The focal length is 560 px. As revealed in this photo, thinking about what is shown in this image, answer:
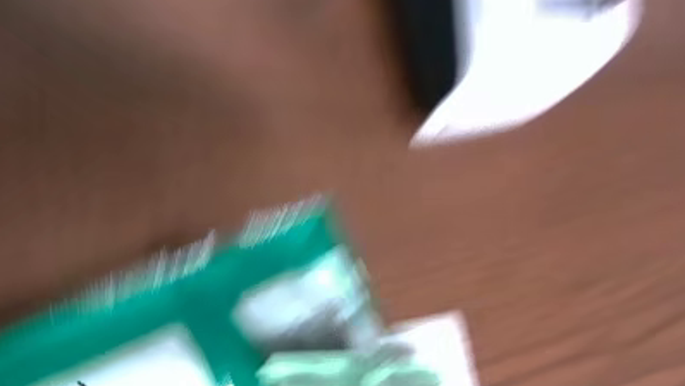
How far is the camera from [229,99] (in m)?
0.254

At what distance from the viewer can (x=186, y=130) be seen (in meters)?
0.241

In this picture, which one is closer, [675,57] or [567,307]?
[567,307]

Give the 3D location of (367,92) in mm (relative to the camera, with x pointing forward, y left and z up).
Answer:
(290, -13, 51)

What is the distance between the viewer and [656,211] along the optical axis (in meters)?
0.378

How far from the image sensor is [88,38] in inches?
9.18

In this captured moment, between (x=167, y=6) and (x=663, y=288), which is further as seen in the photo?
(x=663, y=288)

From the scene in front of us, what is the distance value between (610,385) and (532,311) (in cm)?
6.6

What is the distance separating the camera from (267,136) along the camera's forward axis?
0.844ft

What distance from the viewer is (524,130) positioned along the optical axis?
0.342 m

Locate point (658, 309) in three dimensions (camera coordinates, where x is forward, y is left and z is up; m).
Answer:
(0.349, -0.198, -0.073)

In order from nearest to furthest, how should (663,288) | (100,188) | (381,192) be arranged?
(100,188) < (381,192) < (663,288)

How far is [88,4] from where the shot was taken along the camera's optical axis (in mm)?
238

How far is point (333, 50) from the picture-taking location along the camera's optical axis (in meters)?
0.285

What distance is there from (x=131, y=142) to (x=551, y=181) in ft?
0.787

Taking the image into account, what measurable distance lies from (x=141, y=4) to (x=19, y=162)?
89 millimetres

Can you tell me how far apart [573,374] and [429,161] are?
0.140m

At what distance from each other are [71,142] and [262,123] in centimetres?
8.2

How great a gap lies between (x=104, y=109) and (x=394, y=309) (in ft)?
0.506

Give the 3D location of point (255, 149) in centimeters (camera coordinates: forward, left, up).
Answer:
(25.3, 3.9, 2.0)

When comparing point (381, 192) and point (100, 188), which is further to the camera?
point (381, 192)

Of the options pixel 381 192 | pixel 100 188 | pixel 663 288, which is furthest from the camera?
pixel 663 288

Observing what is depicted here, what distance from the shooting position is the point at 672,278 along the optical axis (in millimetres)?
365
